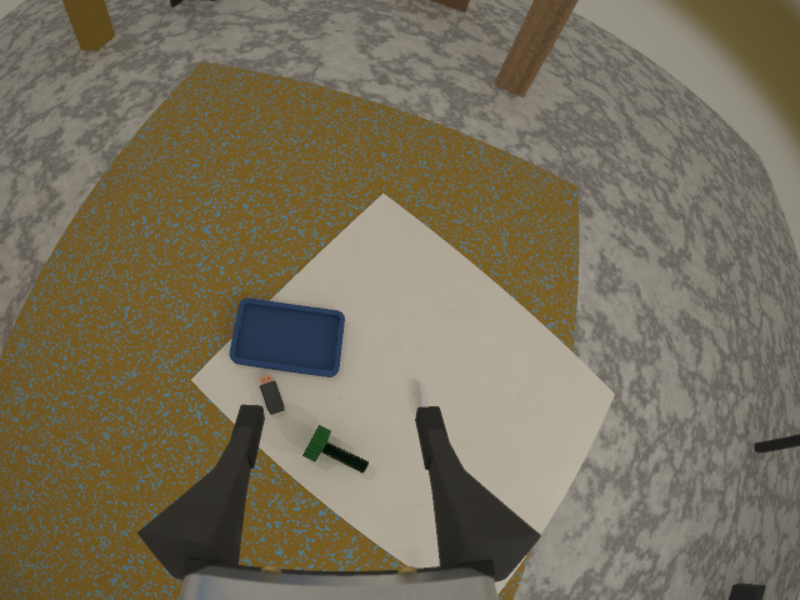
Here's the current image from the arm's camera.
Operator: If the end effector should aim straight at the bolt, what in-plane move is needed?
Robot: 10 millimetres to the left and 202 millimetres down in the tool frame.
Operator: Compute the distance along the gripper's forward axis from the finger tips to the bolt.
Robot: The bolt: 150 millimetres.
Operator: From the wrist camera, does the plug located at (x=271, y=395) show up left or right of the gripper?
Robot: Left, I think.
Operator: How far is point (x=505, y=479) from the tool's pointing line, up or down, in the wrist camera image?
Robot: Point (x=505, y=479) is 270 millimetres down.
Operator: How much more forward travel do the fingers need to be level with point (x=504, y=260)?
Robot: Approximately 372 millimetres.
